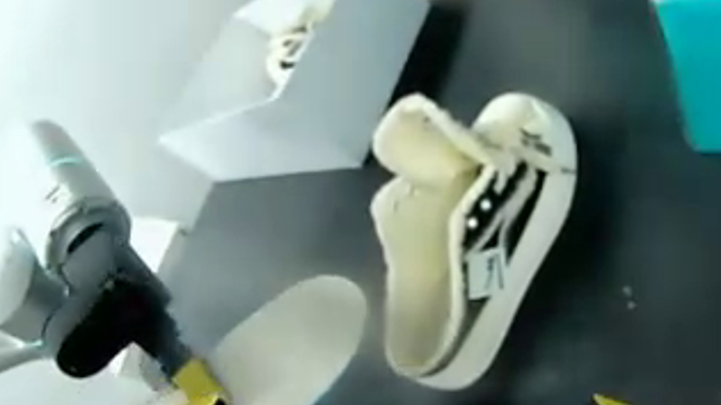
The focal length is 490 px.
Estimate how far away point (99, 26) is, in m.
1.291
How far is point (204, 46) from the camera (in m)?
1.613
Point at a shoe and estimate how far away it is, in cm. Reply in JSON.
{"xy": [477, 204], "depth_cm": 32.6}
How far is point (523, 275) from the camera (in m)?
0.367
